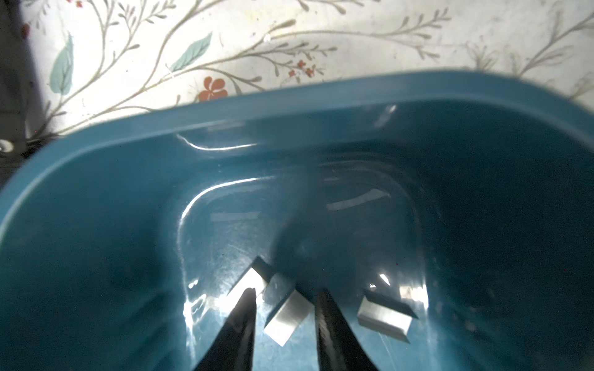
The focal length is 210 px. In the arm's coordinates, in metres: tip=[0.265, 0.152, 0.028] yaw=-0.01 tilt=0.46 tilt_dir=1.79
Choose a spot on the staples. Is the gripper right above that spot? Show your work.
Staples: at (286, 316)
Spot straight below the gripper: (287, 281)
Offset right in the picture ≈ 0.000 m
Offset up in the picture ≈ -0.015 m
Picture right, in the arm's axes = (cos(yaw), sin(yaw)) = (cos(-0.01), sin(-0.01)) = (1.000, -0.010)
Picture up, in the arm's axes = (-sin(yaw), cos(yaw)) = (0.010, 1.000)
Move = offset right * picture right + offset up * picture up = 0.000 * (1.000, -0.010) + (-0.015) * (0.010, 1.000) = (0.000, -0.015) m
Target = tip + move = (0.265, 0.152) + (0.000, -0.015) = (0.265, 0.137) m
Distance to move = sqrt(0.000^2 + (-0.015)^2) = 0.015 m
Lined up (within 0.02 m)? 0.015 < 0.02, so yes
